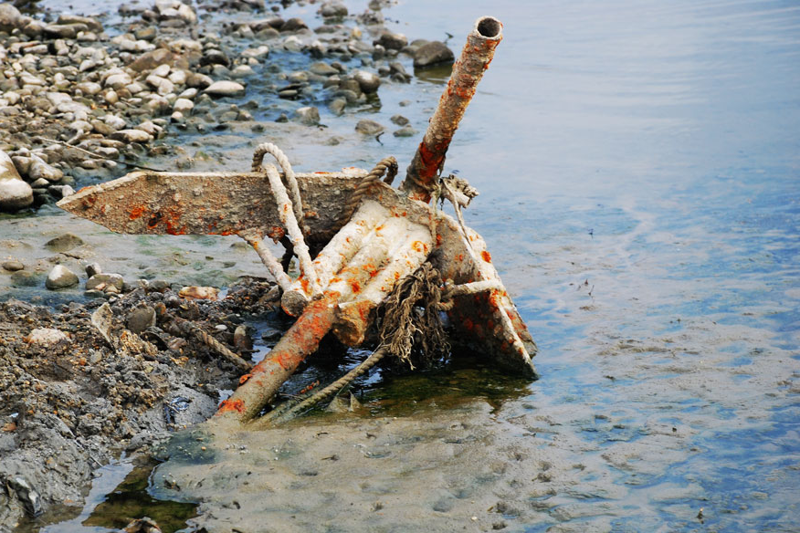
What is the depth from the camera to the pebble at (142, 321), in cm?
533.6
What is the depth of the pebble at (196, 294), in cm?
624.2
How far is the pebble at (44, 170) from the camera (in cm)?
806.2
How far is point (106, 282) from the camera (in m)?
6.223
